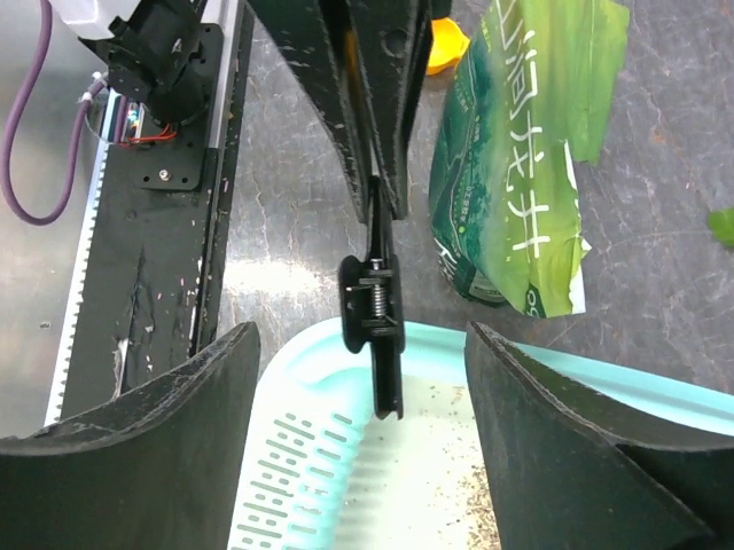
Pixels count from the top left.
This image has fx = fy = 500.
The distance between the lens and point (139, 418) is 8cm.
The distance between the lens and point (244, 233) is 50cm.
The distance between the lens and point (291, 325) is 47cm.
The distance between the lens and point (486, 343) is 12cm.
